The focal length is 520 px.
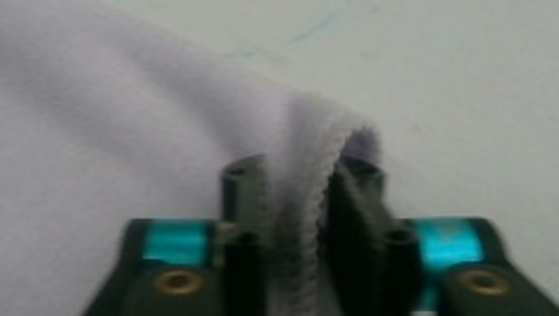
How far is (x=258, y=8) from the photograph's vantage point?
0.148m

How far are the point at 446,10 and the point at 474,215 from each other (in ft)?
0.199

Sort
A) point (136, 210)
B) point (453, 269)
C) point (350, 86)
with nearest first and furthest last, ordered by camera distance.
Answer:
1. point (453, 269)
2. point (136, 210)
3. point (350, 86)

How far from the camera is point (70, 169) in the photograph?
10.9 centimetres

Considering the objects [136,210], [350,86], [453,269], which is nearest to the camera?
[453,269]

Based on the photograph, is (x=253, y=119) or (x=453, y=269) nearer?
(x=453, y=269)

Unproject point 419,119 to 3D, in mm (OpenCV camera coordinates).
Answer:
(33, -9, 127)

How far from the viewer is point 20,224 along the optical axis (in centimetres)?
11.6

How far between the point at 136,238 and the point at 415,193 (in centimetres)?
6.6

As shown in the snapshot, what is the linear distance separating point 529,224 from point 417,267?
5.3 cm

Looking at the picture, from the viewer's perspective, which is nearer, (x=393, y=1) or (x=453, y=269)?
(x=453, y=269)

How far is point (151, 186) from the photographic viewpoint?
0.104m

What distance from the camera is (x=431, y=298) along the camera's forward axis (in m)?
0.073

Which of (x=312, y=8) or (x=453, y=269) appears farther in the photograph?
(x=312, y=8)

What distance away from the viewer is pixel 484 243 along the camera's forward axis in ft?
0.245

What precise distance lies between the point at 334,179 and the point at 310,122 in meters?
0.015

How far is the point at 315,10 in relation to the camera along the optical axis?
0.147 metres

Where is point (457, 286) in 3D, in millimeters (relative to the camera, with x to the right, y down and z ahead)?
(22, 16, 65)

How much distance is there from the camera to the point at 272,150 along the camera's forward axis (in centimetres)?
10.4

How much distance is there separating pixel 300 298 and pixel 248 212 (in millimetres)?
20

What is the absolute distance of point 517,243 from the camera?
11.1cm

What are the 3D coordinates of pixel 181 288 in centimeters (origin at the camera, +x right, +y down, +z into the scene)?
(-1.2, 1.6, 6.4)
